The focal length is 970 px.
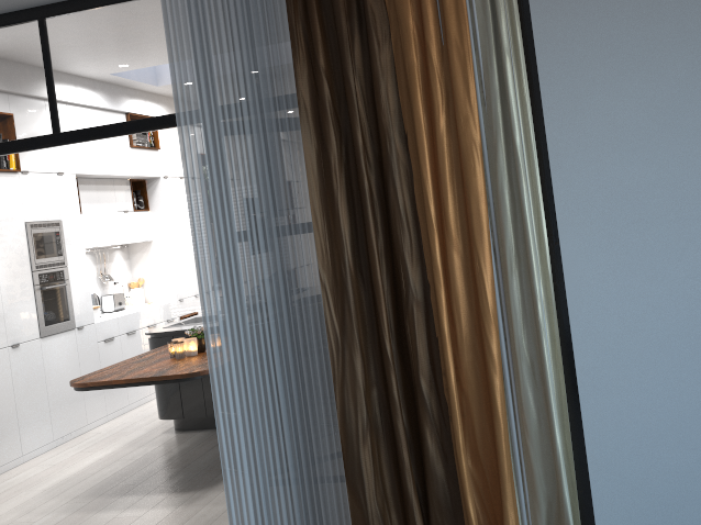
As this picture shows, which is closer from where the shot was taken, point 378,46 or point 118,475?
point 378,46

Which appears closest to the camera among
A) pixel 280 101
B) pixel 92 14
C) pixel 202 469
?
pixel 280 101

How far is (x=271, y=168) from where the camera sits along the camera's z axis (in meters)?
3.67

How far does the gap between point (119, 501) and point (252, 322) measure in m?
3.10

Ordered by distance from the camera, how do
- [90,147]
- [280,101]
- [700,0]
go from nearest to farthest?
[700,0] < [280,101] < [90,147]

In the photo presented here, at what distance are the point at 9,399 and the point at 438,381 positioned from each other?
5.25 m

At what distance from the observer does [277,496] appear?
3.77 meters

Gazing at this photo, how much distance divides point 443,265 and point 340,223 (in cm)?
40

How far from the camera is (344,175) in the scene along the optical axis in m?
3.53

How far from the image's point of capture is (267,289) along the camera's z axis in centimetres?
371

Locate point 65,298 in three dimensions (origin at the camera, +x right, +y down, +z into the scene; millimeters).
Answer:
(-2482, 311, 8409)

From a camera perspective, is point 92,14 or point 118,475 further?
point 118,475

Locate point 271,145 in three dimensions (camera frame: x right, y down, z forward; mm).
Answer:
(-299, -445, 3682)

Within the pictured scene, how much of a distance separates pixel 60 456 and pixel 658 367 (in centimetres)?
579

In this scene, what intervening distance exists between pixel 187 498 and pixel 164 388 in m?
2.15

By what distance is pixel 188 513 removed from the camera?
583 centimetres

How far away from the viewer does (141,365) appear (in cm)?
683

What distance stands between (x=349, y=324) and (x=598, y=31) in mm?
1356

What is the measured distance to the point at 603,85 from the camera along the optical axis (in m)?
3.44

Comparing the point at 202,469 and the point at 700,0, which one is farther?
the point at 202,469

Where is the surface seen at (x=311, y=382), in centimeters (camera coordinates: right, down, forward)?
(-15, 46, 372)

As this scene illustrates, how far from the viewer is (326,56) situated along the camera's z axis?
11.6 ft

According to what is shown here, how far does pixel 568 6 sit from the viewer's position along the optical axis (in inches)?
136
